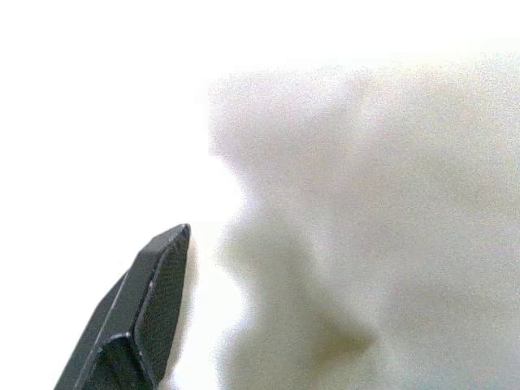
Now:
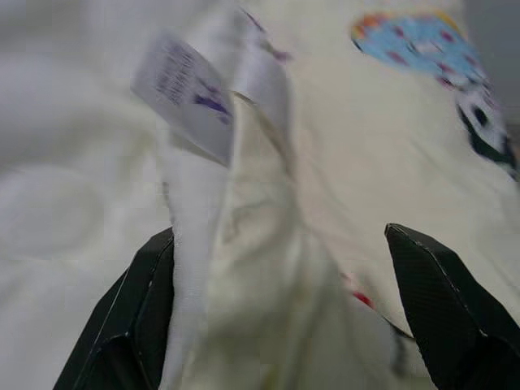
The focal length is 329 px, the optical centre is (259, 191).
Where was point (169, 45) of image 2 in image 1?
moved
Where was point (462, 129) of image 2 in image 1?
out of view
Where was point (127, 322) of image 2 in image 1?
on the gripper
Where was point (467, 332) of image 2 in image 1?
on the gripper
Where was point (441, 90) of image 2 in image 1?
out of view
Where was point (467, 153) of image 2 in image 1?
out of view
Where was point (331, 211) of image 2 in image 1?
out of view
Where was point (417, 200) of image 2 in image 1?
out of view
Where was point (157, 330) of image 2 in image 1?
on the gripper
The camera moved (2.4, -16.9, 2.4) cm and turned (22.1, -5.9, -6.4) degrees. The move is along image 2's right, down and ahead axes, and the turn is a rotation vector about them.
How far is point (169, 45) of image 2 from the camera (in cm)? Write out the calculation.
In image 1: it moved, so can't triangulate
Depth ≈ 10.2 cm
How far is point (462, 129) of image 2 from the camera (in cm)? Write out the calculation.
In image 1: out of view, so can't triangulate
Depth ≈ 27.4 cm
